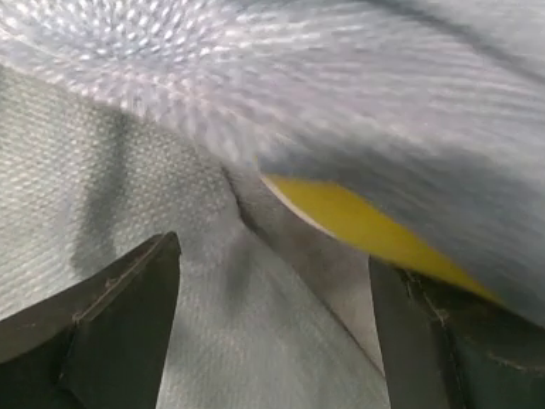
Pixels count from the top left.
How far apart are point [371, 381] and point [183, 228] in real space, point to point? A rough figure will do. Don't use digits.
nine centimetres

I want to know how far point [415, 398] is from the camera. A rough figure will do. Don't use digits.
ten centimetres

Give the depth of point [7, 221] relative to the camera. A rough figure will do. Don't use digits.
eighteen centimetres

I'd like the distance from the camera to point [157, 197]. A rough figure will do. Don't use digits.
nineteen centimetres

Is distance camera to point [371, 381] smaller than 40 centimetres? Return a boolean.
true

